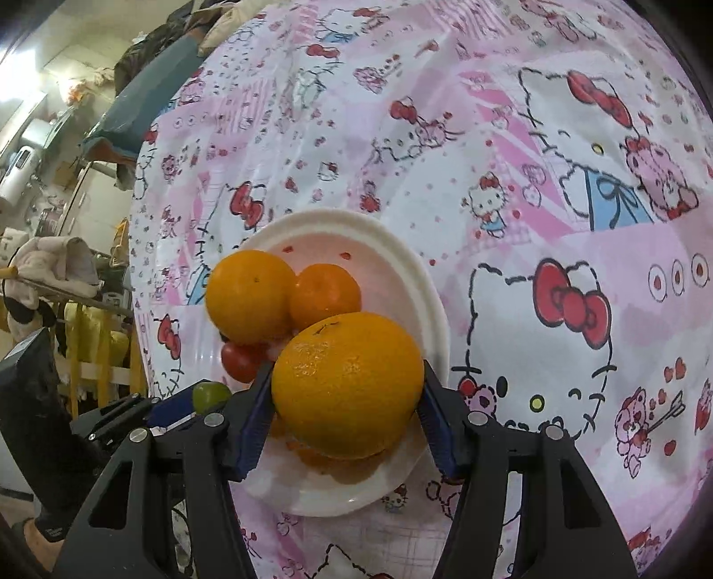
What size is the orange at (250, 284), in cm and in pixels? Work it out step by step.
Physical span ≈ 6.2 cm
Edges: (245, 345), (253, 250)
Apparent span = √((253 − 245)² + (345 − 250)²) = 95 px
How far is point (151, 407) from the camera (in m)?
0.150
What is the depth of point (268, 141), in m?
0.254
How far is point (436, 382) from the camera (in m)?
0.096
